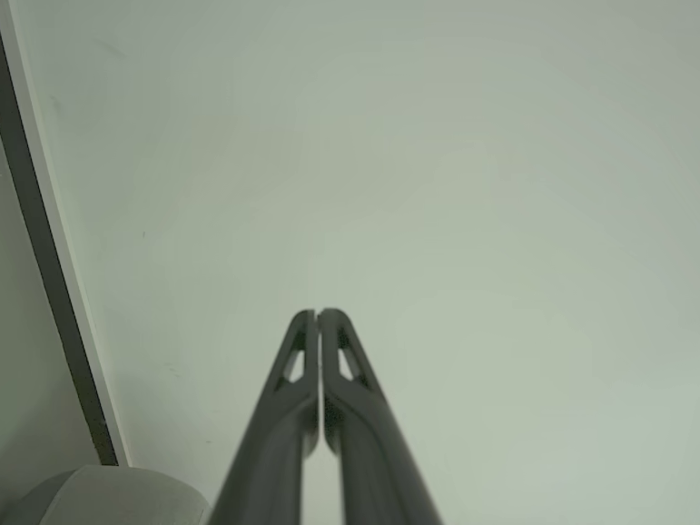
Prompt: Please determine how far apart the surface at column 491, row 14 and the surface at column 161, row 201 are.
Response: 54.8 centimeters.

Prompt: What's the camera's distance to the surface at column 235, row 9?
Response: 59.3 centimeters.

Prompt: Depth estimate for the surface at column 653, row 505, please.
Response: 105.0 centimeters.

